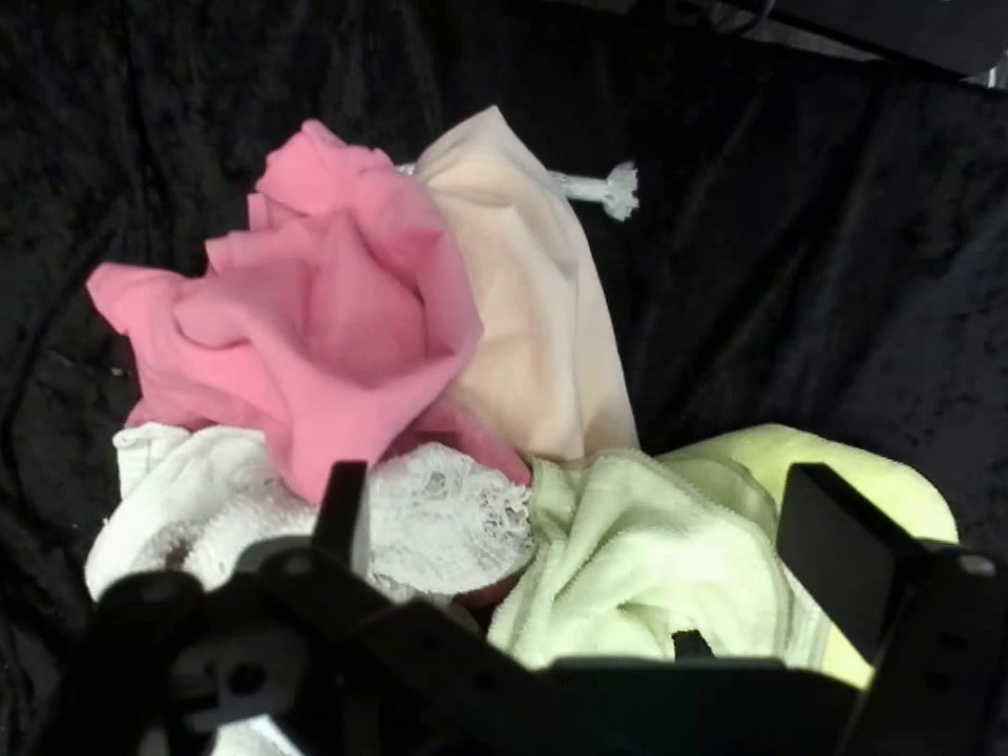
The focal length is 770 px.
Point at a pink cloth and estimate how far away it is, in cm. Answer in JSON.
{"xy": [310, 344], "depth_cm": 26.5}
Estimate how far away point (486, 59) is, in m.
0.371
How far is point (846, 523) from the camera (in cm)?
13.5
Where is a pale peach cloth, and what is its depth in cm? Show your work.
Pixel: (539, 386)
Opposite edges: (473, 117), (553, 459)
Size in the image = sqrt((553 - 473)**2 + (459 - 117)**2) = 351 px
Actual size ~ 15.7 cm
Distance from the camera = focal length * actual size / size in the image = 770 * 15.7 / 351 = 34.4 cm
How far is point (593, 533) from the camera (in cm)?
32.7
